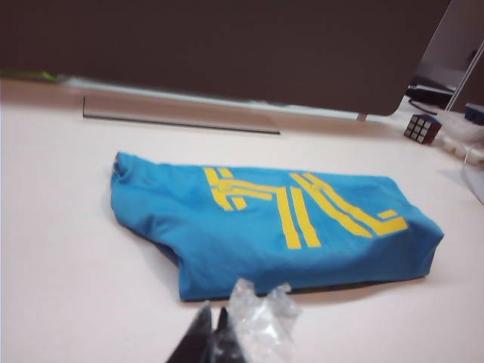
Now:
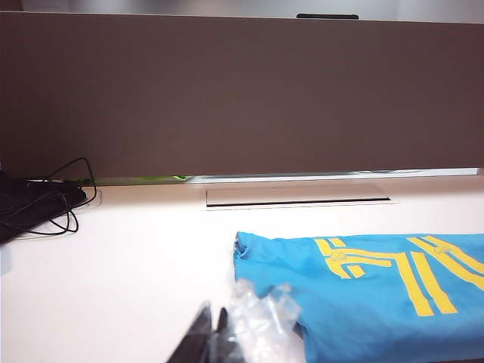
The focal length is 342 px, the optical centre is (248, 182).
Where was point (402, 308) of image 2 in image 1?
[275, 240]
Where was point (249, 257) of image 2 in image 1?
[130, 182]
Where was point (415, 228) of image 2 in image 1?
[298, 164]
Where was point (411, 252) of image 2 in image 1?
[291, 188]
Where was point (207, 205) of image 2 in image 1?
[83, 115]
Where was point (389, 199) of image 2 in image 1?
[279, 133]
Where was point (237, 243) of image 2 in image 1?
[116, 164]
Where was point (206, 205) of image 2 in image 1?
[82, 115]
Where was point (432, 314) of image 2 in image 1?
[299, 247]
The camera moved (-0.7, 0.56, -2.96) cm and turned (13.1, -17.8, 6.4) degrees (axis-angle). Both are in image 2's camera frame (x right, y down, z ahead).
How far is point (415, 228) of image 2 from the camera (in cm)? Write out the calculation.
In image 1: (298, 164)
Lens distortion: small
With the camera's turn undone = (298, 164) rotated by (-13.1, 17.8, -6.4) degrees = (419, 233)
Disparity in y = 233 - 228 = 5 px, too small to triangulate
Depth ≈ 58.5 cm
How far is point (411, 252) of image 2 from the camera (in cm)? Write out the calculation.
In image 1: (291, 188)
Lens distortion: small
With the camera's turn undone = (291, 188) rotated by (-13.1, 17.8, -6.4) degrees = (416, 261)
Disparity in y = 261 - 252 = 9 px, too small to triangulate
Depth ≈ 47.7 cm
